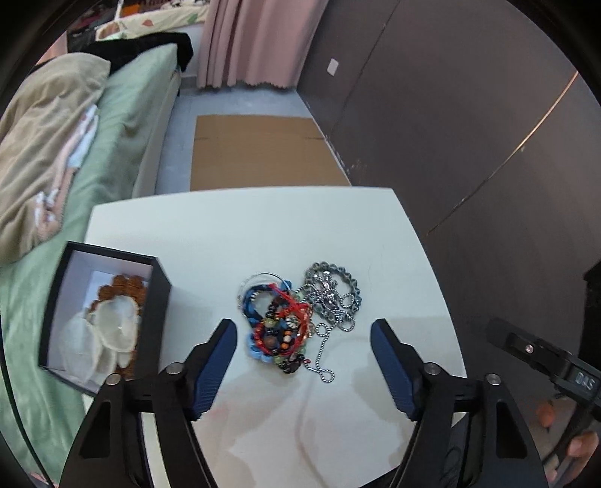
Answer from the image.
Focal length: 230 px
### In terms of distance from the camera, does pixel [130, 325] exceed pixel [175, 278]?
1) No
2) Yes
1) No

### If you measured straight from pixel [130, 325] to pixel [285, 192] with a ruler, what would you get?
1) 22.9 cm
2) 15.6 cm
1) 22.9 cm

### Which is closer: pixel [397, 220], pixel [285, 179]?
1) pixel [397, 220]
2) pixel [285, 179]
1) pixel [397, 220]

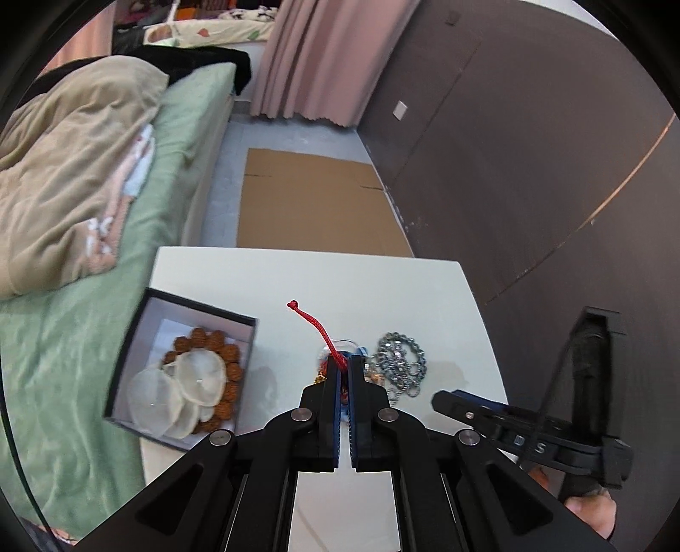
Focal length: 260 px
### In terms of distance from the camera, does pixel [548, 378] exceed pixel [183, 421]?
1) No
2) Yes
2) Yes

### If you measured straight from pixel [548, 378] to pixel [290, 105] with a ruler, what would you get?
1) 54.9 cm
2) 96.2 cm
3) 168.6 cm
3) 168.6 cm

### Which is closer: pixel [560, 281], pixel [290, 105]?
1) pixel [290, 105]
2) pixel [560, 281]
2) pixel [560, 281]

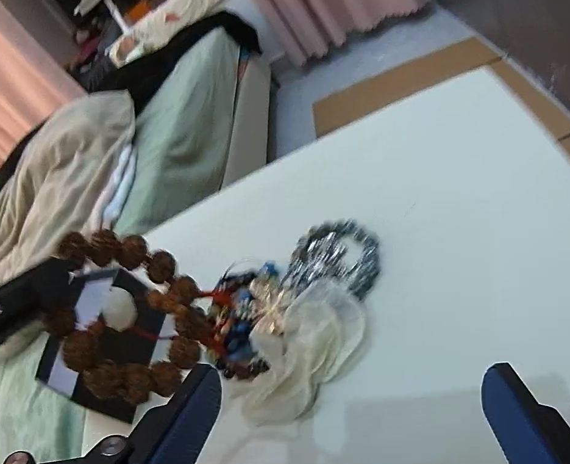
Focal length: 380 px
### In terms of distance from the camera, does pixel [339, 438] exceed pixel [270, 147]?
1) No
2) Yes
1) No

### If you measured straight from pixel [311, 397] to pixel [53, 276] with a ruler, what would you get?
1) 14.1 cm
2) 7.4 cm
1) 14.1 cm

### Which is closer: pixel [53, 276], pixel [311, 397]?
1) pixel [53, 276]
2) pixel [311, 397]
1) pixel [53, 276]

